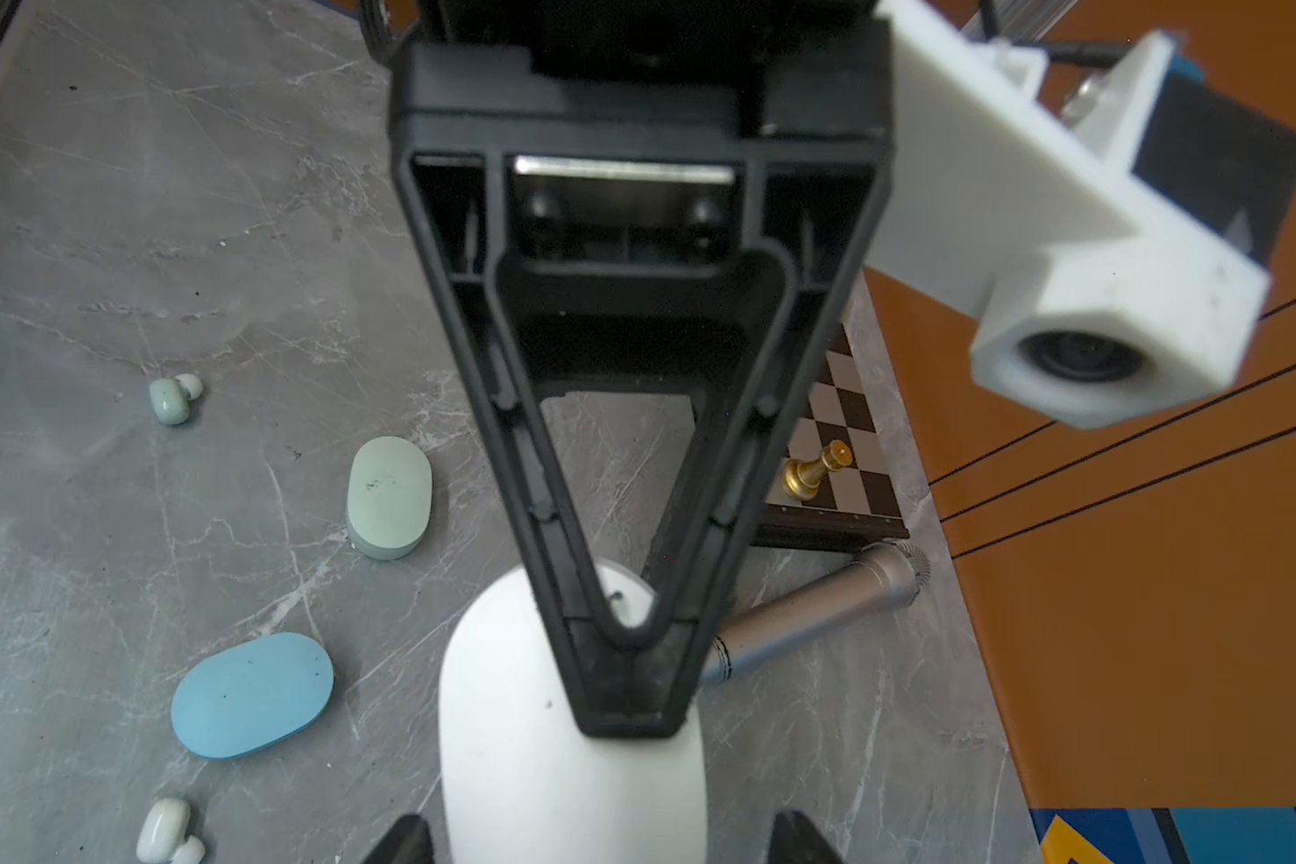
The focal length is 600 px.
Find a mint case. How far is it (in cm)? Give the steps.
Position in the image: (389, 497)
Endpoints: (389, 436), (389, 560)
Span in the image = 560 - 436 = 124 px
True span ~ 6.1 cm
Distance from the camera = focal length * true span / span in the image = 600 * 6.1 / 124 = 29.5 cm
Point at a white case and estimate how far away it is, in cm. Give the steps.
Position in the image: (570, 816)
Endpoints: (441, 781), (703, 761)
Span in the image = sqrt((703 - 441)**2 + (781 - 761)**2) = 263 px
True span ~ 4.0 cm
Distance from the camera = focal length * true span / span in the image = 600 * 4.0 / 263 = 9.1 cm
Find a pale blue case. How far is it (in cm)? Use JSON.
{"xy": [252, 694], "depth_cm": 24.4}
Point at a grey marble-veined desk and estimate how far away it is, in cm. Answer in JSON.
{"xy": [46, 632], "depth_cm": 24.2}
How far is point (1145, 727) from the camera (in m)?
0.430
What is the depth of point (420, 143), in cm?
7.1
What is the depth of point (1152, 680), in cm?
43.0
